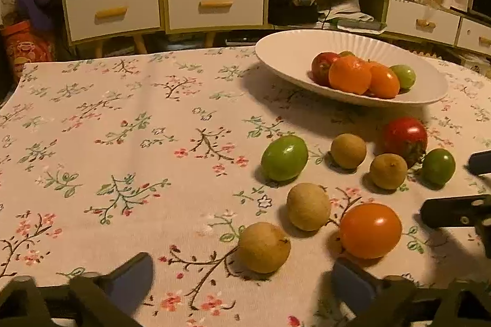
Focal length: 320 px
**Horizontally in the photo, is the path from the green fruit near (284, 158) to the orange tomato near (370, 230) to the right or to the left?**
right

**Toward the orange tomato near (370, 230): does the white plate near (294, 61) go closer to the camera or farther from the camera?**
closer

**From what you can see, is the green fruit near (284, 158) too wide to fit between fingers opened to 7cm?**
nope

